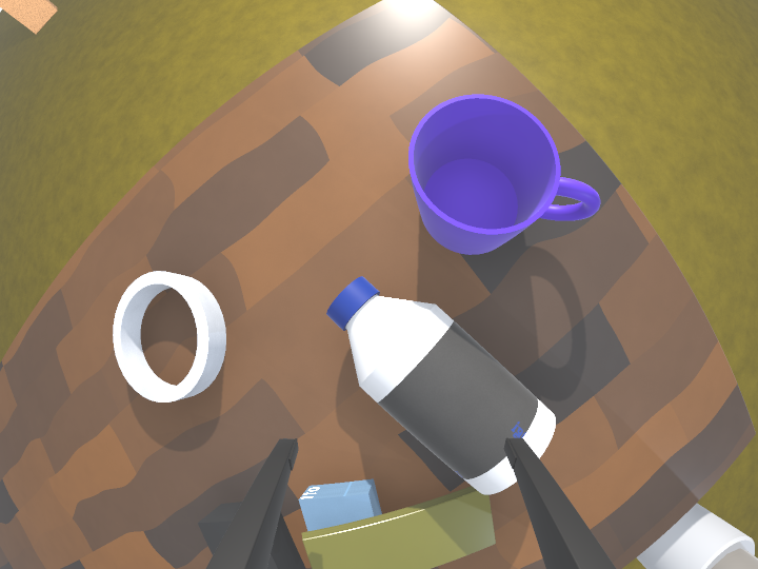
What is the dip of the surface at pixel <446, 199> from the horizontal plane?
0 degrees

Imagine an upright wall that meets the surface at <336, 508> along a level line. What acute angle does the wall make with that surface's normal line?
0 degrees

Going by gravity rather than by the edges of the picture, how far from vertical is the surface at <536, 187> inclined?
3 degrees

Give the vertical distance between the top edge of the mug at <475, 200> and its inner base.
6.8 centimetres

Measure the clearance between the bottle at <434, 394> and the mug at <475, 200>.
3.6 centimetres

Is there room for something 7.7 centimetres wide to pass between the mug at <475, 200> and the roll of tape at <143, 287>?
yes

